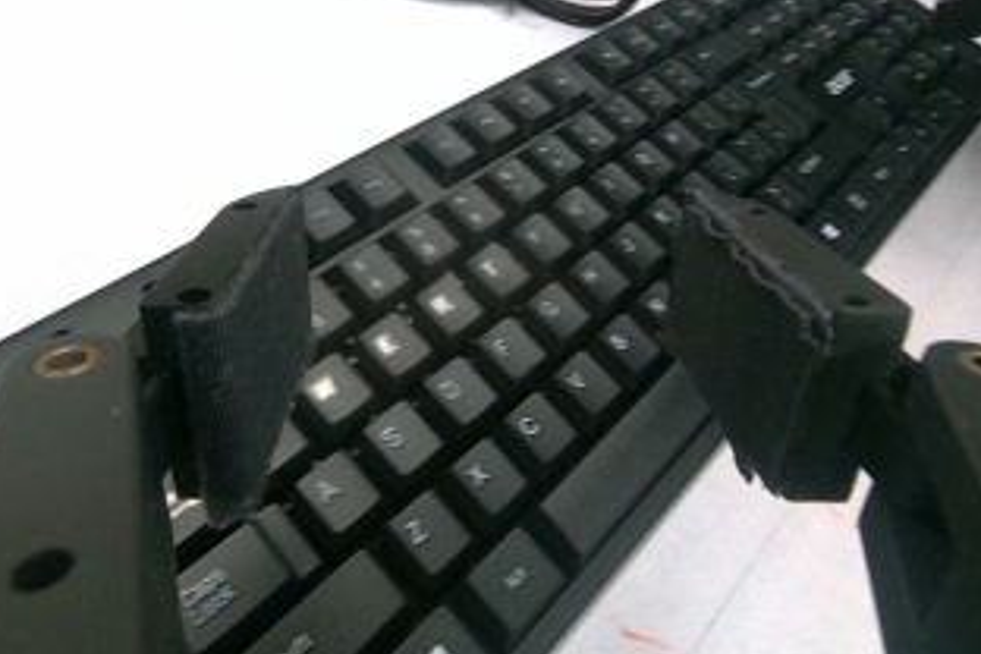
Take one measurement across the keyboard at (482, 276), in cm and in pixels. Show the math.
Physical size ≈ 12.8 cm
Edges: (341, 164), (705, 454)
Size in the image = √((705 − 341)² + (454 − 164)²) = 465 px
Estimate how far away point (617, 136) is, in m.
0.230
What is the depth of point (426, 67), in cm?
25.9
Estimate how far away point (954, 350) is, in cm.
7.4
